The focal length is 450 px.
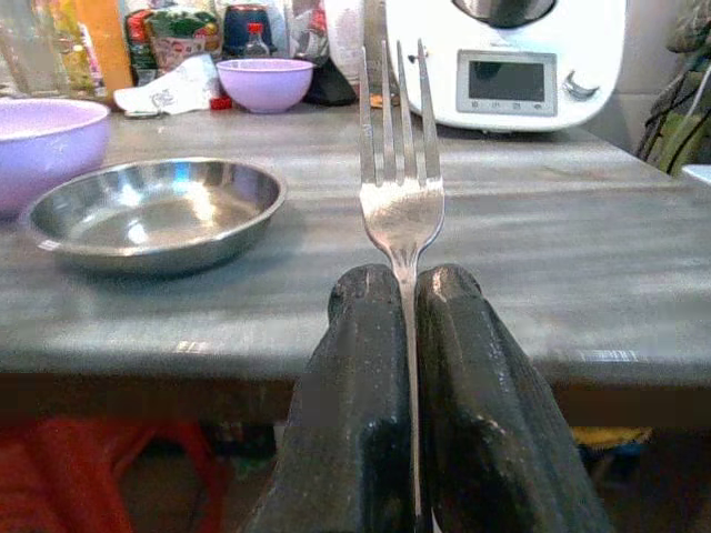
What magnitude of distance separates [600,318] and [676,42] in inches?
27.08

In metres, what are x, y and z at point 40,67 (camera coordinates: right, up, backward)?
(-0.466, 0.290, -0.674)

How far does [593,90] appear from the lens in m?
0.53

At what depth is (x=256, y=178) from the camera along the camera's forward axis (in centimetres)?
33.2

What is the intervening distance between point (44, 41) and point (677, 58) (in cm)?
101.2

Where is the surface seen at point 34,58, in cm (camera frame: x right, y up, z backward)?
(-47.0, 30.0, -66.8)

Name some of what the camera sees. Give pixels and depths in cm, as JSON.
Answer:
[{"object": "fork", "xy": [399, 189], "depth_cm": 12.6}]

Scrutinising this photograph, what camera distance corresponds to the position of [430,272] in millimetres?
97

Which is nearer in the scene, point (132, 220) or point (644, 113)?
point (132, 220)

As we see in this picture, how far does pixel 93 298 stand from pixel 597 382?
10.47 inches

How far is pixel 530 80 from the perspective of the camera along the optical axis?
547 mm

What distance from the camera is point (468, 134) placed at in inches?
22.79

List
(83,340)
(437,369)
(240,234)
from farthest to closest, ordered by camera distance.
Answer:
(240,234), (83,340), (437,369)

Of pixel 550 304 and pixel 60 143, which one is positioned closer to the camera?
pixel 550 304

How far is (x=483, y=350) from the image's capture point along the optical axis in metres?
0.07

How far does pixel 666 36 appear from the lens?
0.77 meters

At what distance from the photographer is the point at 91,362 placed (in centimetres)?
22.1

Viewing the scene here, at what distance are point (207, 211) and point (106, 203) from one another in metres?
0.07
